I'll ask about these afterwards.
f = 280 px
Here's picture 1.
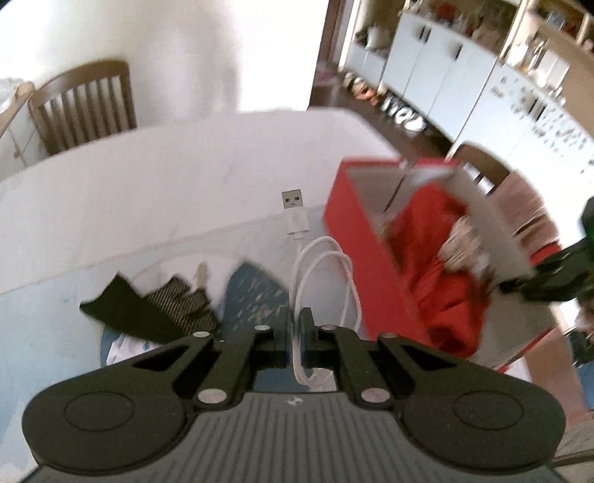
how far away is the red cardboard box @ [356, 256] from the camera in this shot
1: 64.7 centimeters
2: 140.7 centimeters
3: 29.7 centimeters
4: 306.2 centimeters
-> 3
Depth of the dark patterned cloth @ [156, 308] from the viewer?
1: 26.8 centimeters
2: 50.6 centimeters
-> 1
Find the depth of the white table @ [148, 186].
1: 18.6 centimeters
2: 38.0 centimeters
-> 2
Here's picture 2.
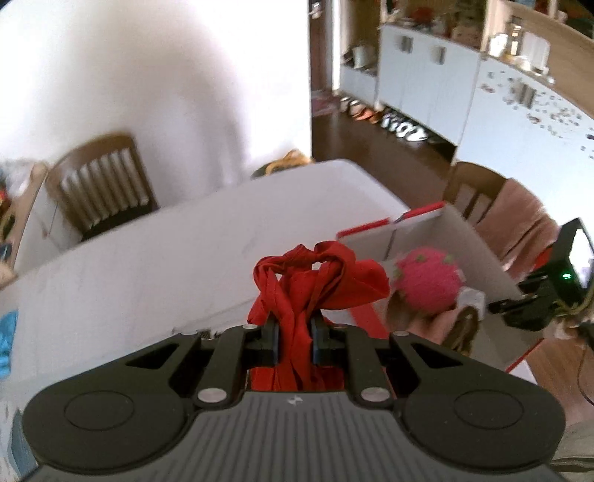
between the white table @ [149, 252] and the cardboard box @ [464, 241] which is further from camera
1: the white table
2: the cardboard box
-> 1
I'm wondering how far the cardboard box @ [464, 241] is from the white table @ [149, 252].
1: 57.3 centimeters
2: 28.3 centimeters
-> 1
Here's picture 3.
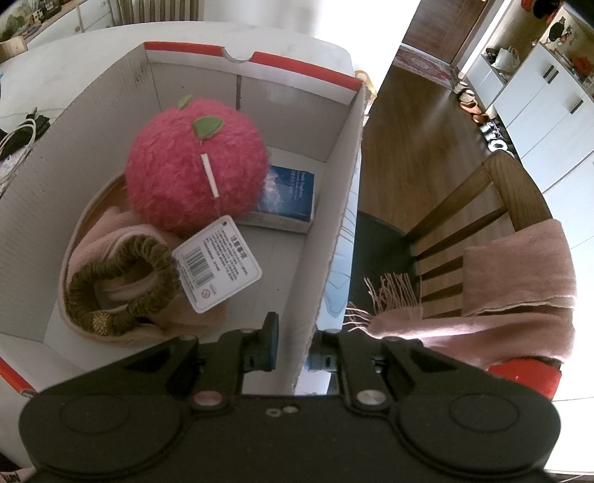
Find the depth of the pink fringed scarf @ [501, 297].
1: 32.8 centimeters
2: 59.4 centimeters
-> 1
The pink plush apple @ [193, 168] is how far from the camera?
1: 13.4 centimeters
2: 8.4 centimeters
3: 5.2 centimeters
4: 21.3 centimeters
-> 1
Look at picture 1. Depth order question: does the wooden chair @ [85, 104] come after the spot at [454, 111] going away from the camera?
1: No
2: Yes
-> 1
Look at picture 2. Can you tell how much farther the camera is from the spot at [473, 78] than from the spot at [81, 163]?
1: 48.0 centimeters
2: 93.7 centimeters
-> 1
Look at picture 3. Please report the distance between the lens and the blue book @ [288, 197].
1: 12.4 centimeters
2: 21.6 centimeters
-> 2
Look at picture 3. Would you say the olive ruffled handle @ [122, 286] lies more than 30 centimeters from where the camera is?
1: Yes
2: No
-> 2
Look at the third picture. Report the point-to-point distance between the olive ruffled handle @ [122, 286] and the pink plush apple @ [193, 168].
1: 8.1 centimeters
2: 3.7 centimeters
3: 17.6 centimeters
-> 1
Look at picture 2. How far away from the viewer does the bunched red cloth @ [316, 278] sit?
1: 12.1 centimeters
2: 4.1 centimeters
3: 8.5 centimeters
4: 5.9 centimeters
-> 1
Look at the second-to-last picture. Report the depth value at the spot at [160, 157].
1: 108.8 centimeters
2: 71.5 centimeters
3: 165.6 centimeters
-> 1
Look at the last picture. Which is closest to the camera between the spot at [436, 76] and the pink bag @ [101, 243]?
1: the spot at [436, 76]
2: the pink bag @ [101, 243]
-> 2
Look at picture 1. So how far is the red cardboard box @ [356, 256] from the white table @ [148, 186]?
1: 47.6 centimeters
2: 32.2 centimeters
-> 2
